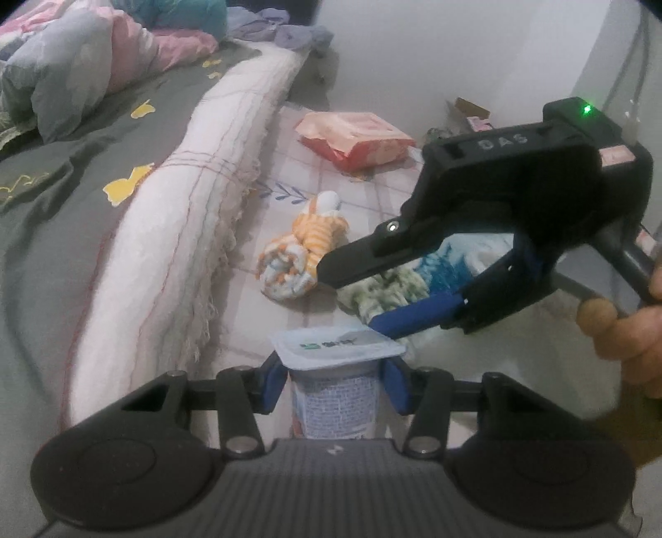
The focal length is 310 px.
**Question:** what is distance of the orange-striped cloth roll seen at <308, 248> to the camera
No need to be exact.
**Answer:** ~9 in

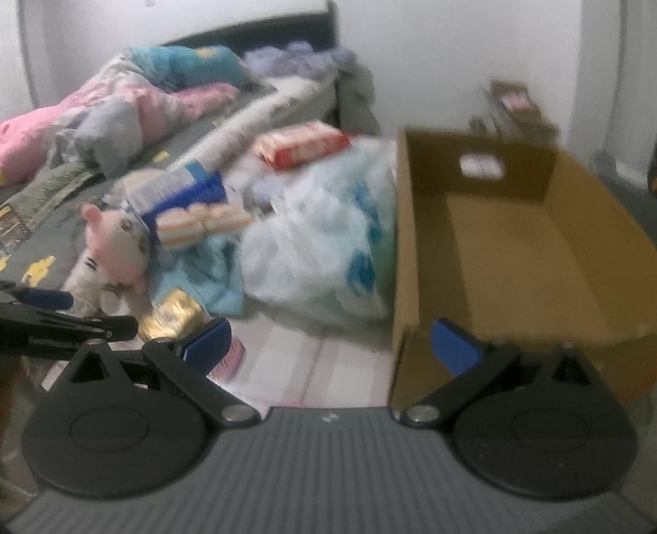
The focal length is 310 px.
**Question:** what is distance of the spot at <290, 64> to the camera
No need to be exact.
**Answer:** ~57 in

